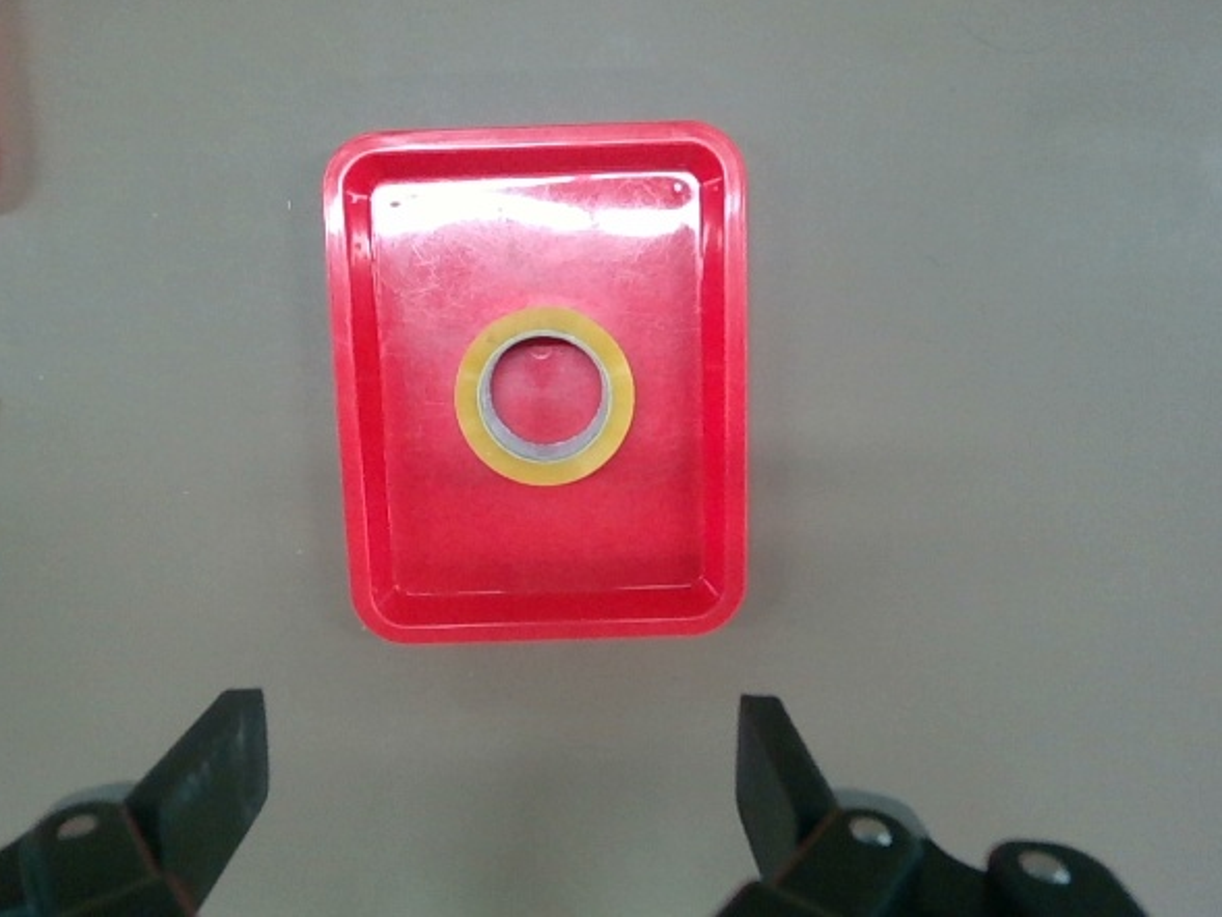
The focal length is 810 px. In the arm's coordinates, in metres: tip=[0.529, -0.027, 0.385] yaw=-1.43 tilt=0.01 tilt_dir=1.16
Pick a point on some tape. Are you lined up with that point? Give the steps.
Tape: pixel (519, 459)
Spot straight below the gripper: (546, 455)
Offset right in the image ~ -0.016 m
Offset up in the image ~ -0.001 m
Image right, in the arm's axes = (cos(yaw), sin(yaw)) = (cos(-1.43), sin(-1.43)) = (0.140, -0.990)
Image up, in the arm's axes = (-sin(yaw), cos(yaw)) = (0.990, 0.140)
Move = offset right * image right + offset up * image up = -0.016 * (0.140, -0.990) + (-0.001) * (0.990, 0.140) = (-0.003, 0.016) m
New position = tip + move = (0.529, -0.027) + (-0.003, 0.016) = (0.526, -0.011) m
Distance to move = sqrt((-0.003)**2 + 0.016**2) = 0.016 m
Lined up (within 0.02 m)? 0.016 < 0.02, so yes
